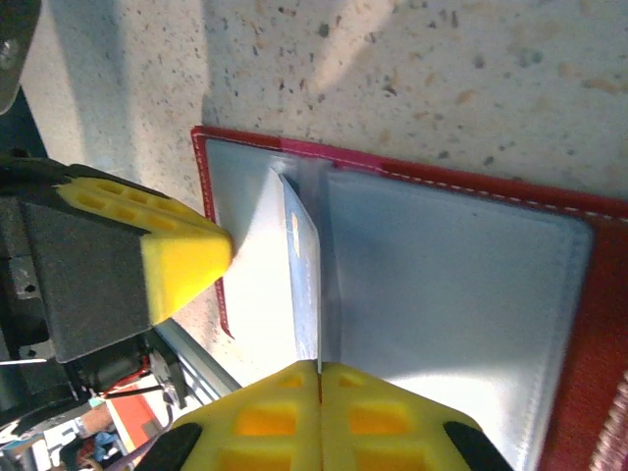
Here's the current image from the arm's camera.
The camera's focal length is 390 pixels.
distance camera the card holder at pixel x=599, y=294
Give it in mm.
Roughly 66 mm from the viewpoint.
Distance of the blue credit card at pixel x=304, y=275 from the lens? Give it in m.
It's about 0.127 m away.
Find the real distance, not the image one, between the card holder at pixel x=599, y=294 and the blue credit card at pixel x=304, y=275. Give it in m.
Close to 0.081 m.
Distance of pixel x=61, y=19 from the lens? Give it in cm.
Looks like 25.6 cm.
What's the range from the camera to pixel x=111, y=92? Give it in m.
Looks like 0.232 m.
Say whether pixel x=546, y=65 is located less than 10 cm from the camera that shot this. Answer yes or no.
Yes.
